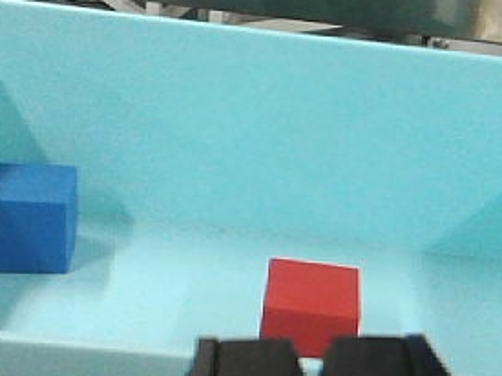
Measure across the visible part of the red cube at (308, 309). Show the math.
Physical span ≈ 3.4 cm
Edges: (262, 304), (360, 315)
Apparent span = √((360 - 262)² + (315 - 304)²) = 99 px
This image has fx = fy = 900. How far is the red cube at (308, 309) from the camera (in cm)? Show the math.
Depth = focal length · physical span / apparent span = 900 · 3.4 / 99 = 30.9 cm
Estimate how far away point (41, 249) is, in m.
0.369
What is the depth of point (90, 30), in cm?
39.2
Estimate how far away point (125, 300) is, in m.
0.367
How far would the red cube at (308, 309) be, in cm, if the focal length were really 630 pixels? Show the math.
Depth = focal length · physical span / apparent span = 630 · 3.4 / 99 = 21.6 cm
